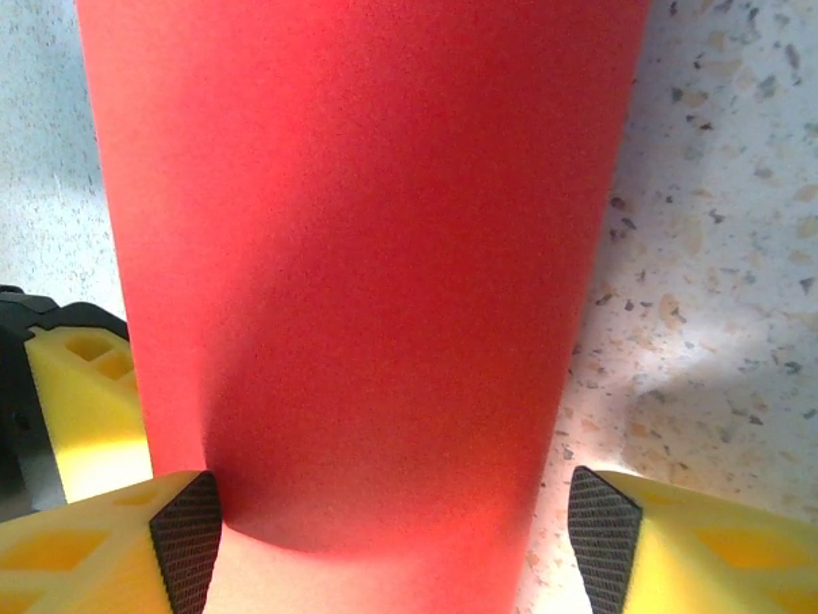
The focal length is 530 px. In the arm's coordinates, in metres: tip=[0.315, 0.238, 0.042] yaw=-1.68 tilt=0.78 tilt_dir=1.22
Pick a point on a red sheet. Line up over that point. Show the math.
Red sheet: pixel (360, 160)
Going straight down, the gripper lands at: (395, 496)
Error right in the image ~ 0.007 m, ignoring height (the point only appears left of the landing spot because of the viewpoint)
Error up in the image ~ 0.058 m
Image right, in the arm's axes = (cos(yaw), sin(yaw)) = (cos(-1.68), sin(-1.68)) = (-0.109, -0.994)
Image up, in the arm's axes = (-sin(yaw), cos(yaw)) = (0.994, -0.109)
Move = error right * image right + error up * image up = 0.007 * (-0.109, -0.994) + 0.058 * (0.994, -0.109) = (0.057, -0.013) m
New position = tip + move = (0.315, 0.238) + (0.057, -0.013) = (0.372, 0.225) m
Distance to move = sqrt(0.057**2 + (-0.013)**2) = 0.058 m
Lined up to begin with (within 0.02 m)? 0.058 >= 0.02, so no
